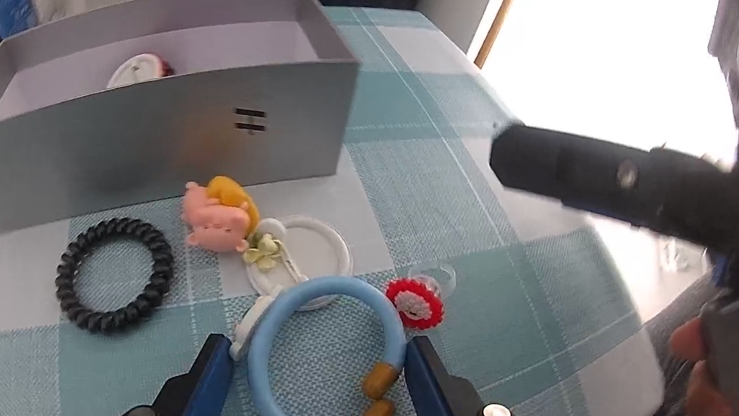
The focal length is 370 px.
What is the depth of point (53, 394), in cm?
10.5
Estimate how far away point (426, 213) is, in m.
0.168
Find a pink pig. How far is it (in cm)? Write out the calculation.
Location: (219, 228)
Edge pixels: (192, 227), (247, 229)
Apparent span = √((247 - 192)² + (229 - 227)²) = 55 px
Physical span ≈ 2.1 cm
Depth = focal length × physical span / apparent span = 370 × 2.1 / 55 = 14.1 cm
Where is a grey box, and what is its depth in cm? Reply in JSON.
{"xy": [37, 144], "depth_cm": 10.4}
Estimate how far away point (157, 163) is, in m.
0.135
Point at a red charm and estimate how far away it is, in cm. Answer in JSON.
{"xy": [417, 303], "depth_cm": 12.6}
